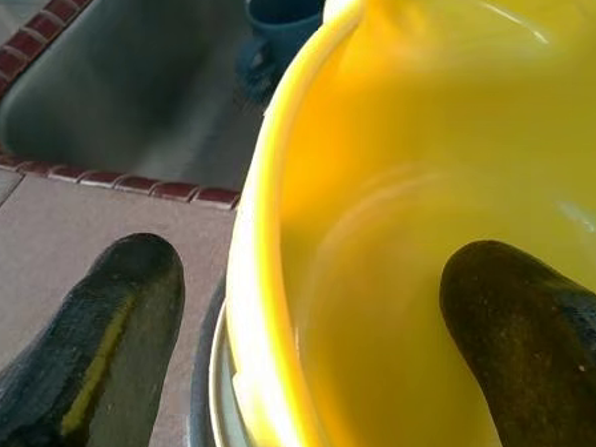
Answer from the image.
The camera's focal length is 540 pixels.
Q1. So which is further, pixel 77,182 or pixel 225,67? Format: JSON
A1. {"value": "pixel 225,67"}

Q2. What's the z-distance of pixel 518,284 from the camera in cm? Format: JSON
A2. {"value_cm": 8.5}

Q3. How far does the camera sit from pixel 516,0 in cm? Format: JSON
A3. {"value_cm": 11.4}

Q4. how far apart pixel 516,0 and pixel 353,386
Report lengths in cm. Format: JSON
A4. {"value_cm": 8.6}

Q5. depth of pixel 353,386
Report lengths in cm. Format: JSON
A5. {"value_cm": 9.7}

